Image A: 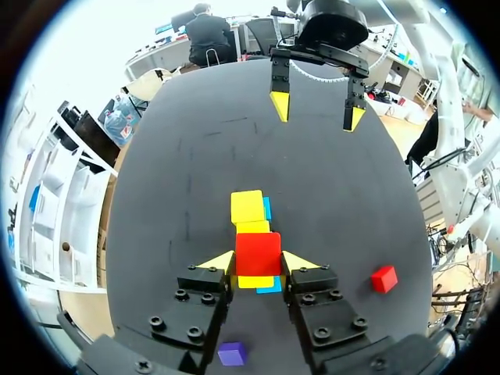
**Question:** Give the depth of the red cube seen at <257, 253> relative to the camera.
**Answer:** ~10 centimetres.

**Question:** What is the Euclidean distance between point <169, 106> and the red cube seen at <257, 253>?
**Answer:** ~48 centimetres.

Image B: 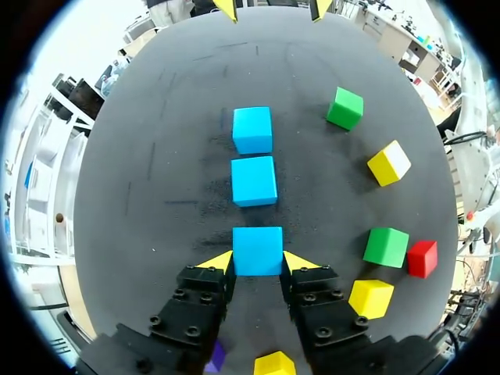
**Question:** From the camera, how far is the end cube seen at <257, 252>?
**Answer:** ~10 centimetres.

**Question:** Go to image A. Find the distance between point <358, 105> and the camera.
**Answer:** ~16 centimetres.

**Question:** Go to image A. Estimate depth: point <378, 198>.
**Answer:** ~24 centimetres.

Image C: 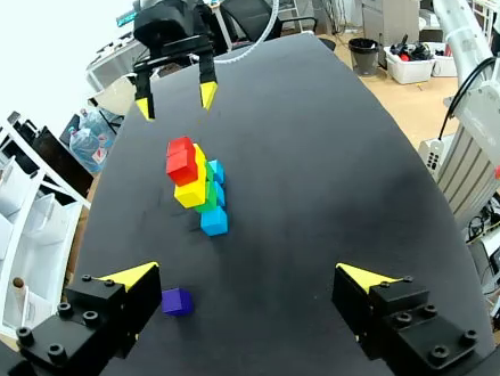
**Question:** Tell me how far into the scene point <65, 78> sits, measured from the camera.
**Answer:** ~204 centimetres.

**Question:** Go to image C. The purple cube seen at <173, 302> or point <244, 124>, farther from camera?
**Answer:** Point <244, 124>.

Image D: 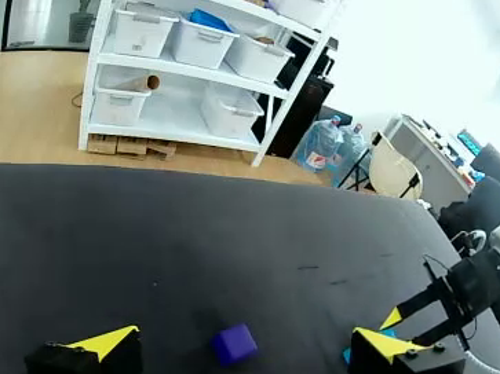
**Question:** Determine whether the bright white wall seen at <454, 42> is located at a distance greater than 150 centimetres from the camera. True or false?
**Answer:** True.

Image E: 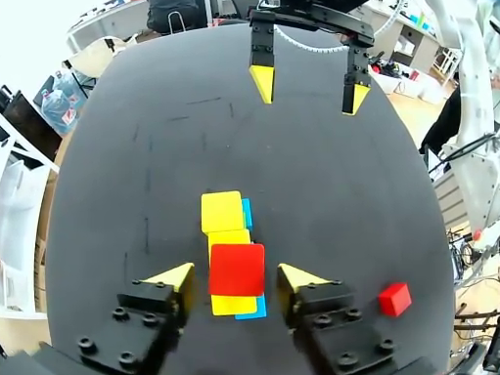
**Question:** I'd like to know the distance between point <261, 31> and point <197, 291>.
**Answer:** ~28 centimetres.

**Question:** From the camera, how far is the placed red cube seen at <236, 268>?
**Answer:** ~11 centimetres.

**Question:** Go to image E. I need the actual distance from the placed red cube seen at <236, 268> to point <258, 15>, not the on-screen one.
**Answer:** ~21 centimetres.

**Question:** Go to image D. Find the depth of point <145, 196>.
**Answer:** ~37 centimetres.

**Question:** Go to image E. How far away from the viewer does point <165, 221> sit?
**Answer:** ~24 centimetres.

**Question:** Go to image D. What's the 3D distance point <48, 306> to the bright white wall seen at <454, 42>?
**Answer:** ~370 centimetres.

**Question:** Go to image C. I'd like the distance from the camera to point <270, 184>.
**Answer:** ~38 centimetres.

